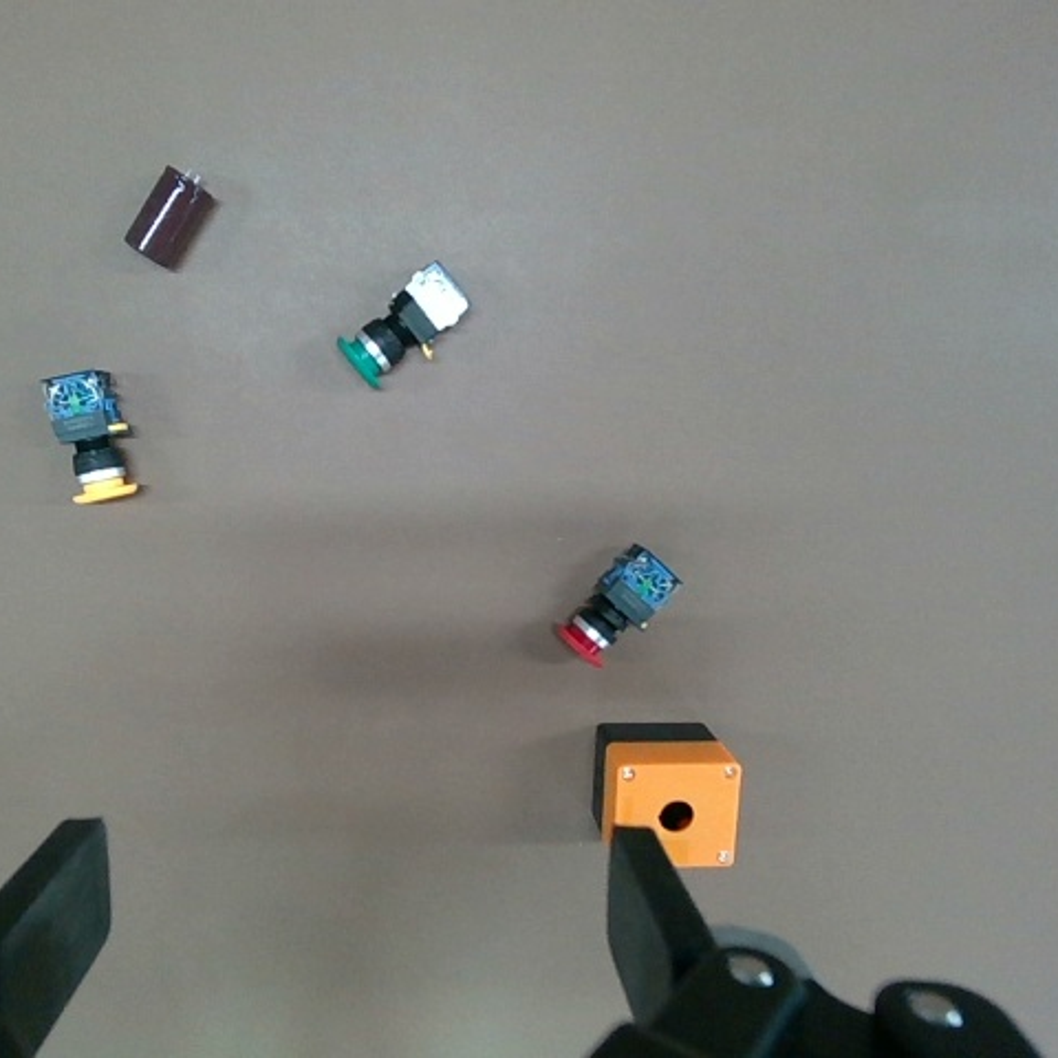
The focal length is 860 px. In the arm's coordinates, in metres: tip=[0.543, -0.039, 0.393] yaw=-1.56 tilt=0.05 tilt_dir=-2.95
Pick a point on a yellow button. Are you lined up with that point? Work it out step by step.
Yellow button: pixel (91, 444)
Where the gripper would land: (393, 525)
Gap right in the image: about -0.182 m
Gap up in the image: about 0.057 m
Image right, in the arm's axes = (cos(yaw), sin(yaw)) = (cos(-1.56), sin(-1.56)) = (0.011, -1.000)
Image up, in the arm's axes = (-sin(yaw), cos(yaw)) = (1.000, 0.011)
Move = gap right * image right + gap up * image up = -0.182 * (0.011, -1.000) + 0.057 * (1.000, 0.011) = (0.055, 0.183) m
New position = tip + move = (0.543, -0.039) + (0.055, 0.183) = (0.598, 0.144) m
Distance to move = sqrt(0.055^2 + 0.183^2) = 0.191 m
Lined up (within 0.02 m)? 0.191 >= 0.02, so no
